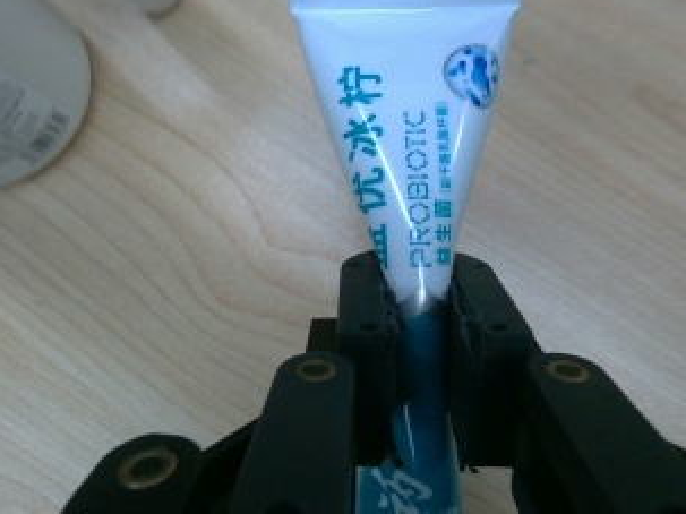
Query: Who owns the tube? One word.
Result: Unknown
Query: How much extra distance from the camera does pixel (x=75, y=75) have compared with pixel (x=426, y=426)?
Result: 0.073 m
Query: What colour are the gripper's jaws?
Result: Black
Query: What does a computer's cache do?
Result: It keeps frequently used data close at hand so it can be accessed faster.
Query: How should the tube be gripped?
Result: Gently, without squeezing it hard
